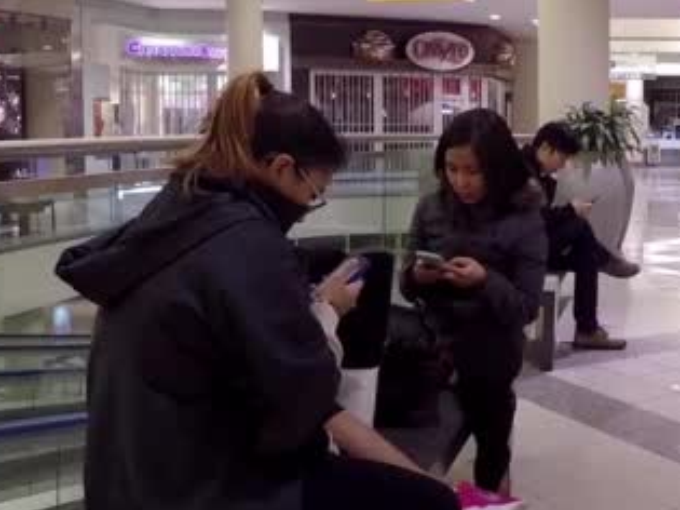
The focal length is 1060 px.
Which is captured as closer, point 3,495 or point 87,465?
point 87,465

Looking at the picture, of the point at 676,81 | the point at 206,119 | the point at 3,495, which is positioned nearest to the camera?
the point at 206,119

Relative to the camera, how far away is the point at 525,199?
3.16 metres

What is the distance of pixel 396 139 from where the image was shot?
6.42 metres

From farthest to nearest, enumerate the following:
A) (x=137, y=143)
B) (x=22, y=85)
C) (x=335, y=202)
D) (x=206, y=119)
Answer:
(x=22, y=85) > (x=335, y=202) > (x=137, y=143) > (x=206, y=119)

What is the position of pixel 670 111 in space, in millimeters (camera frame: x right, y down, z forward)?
(13722, -5953, 44847)

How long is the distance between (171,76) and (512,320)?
1554cm

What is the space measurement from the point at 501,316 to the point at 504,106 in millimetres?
19943

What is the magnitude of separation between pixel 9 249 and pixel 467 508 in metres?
1.70

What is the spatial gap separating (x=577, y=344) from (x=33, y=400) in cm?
309

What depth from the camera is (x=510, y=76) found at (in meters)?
22.3

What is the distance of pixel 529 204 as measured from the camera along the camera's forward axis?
10.4ft

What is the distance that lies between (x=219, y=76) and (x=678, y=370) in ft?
45.8

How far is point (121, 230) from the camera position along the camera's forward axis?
1.61 metres

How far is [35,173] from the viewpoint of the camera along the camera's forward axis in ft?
11.1

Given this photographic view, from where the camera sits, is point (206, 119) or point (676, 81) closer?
point (206, 119)

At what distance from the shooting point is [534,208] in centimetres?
318

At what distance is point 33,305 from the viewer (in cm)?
369

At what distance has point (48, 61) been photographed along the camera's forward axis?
15134 mm

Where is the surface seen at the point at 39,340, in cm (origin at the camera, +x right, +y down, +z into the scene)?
(-107, 30, 377)

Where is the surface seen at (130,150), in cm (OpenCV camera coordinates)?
(-78, -39, 397)

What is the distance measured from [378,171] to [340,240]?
22.9 inches

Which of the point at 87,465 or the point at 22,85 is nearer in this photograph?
the point at 87,465
